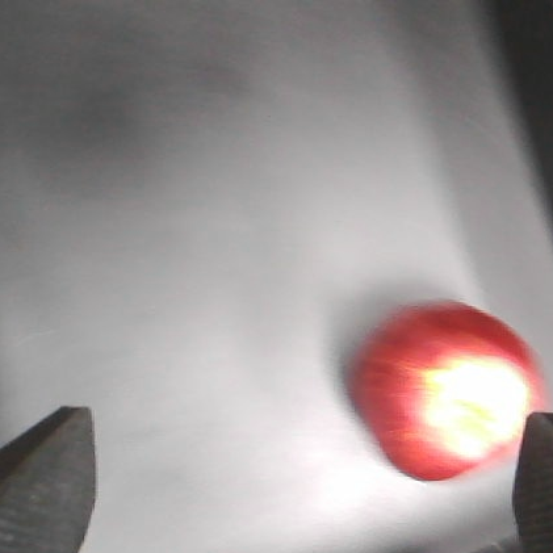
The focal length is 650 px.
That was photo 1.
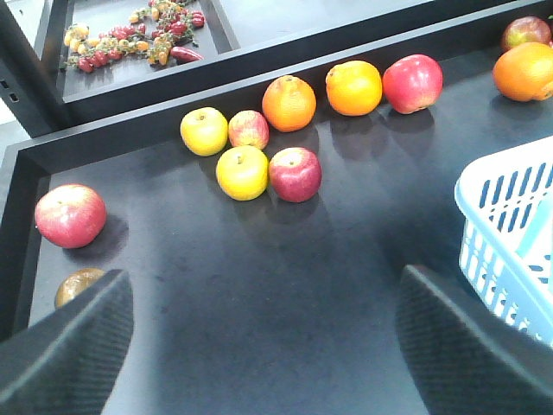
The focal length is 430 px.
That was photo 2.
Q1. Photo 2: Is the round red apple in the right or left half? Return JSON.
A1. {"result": "left"}

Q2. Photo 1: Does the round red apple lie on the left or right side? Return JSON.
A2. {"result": "right"}

